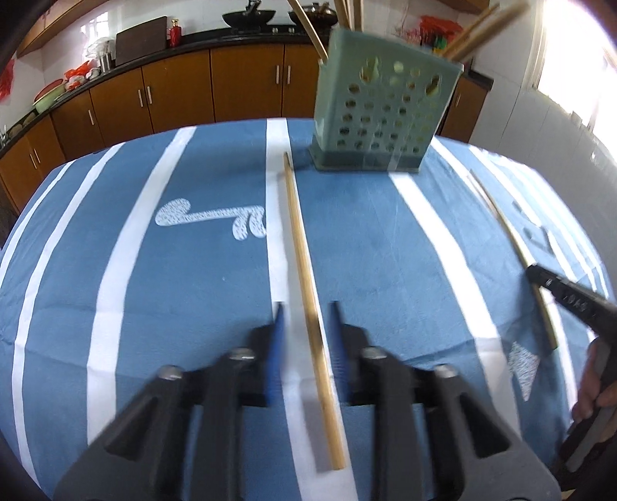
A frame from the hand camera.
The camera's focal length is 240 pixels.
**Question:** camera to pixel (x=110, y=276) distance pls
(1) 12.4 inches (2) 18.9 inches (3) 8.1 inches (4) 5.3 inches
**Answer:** 4

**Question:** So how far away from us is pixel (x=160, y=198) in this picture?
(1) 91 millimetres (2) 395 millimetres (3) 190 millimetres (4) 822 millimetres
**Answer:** 3

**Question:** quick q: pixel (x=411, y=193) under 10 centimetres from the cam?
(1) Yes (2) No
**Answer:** 2

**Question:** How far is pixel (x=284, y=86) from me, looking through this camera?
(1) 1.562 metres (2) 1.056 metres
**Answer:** 2

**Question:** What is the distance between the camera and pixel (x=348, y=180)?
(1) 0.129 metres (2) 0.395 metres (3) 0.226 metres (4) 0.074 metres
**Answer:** 3

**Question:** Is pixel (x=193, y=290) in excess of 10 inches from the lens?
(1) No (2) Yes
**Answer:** 1

